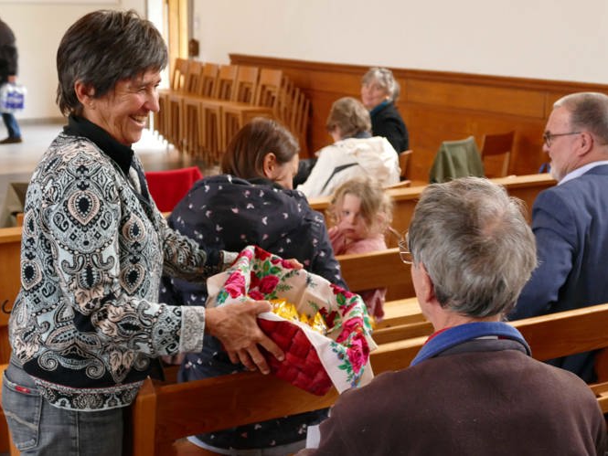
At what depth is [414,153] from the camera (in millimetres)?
8078

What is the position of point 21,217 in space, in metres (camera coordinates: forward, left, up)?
(3.25, 1.11, 0.04)

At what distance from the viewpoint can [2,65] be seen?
36.6ft

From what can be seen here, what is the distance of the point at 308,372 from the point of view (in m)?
1.68

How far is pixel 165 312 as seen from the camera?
159 centimetres

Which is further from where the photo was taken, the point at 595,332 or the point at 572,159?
the point at 572,159

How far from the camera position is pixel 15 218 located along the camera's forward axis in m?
3.97

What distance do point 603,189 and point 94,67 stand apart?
5.67ft

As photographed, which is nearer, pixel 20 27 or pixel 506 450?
pixel 506 450

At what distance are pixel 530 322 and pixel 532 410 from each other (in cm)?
95

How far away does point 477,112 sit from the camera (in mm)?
7165

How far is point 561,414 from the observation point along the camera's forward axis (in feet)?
4.00

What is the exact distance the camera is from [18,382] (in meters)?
1.69

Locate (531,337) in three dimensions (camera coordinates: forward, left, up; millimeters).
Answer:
(2131, -587, -283)

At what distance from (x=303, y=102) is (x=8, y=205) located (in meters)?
5.93

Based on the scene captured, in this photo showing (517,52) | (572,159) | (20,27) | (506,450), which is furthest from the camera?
(20,27)

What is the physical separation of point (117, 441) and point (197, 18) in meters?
11.0

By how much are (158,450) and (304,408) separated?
34cm

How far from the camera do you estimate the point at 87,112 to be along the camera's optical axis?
1.64m

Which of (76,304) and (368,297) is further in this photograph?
(368,297)

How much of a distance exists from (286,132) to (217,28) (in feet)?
31.4

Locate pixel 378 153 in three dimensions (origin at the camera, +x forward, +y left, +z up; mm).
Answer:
(4903, -445, 439)

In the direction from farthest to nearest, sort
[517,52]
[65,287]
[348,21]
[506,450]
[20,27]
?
1. [20,27]
2. [348,21]
3. [517,52]
4. [65,287]
5. [506,450]
